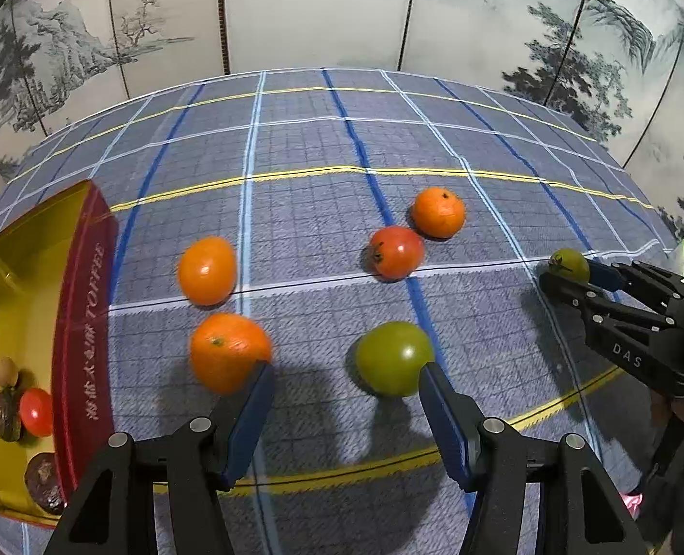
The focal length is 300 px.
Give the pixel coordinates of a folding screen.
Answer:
(320, 15)

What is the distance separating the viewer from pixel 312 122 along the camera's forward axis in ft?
0.97

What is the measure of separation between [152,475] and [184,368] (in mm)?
92

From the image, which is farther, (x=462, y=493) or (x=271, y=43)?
(x=271, y=43)

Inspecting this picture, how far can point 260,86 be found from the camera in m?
0.37

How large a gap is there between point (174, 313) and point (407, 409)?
0.14m

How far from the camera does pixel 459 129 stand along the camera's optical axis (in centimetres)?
32.2

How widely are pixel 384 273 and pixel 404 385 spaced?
0.07 metres

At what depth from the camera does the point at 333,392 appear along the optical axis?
142 mm

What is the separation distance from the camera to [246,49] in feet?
1.98

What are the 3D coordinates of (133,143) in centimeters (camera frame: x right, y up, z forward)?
(-26.0, 17.0, 27.6)

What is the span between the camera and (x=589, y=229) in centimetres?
24.0

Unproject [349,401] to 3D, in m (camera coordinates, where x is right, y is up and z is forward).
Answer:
(0.004, -0.062, 0.140)

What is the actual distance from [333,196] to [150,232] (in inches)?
5.81

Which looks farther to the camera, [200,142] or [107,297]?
[200,142]

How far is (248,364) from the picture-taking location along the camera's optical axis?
0.12 meters

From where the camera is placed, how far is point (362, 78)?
15.91 inches

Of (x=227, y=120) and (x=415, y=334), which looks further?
(x=227, y=120)
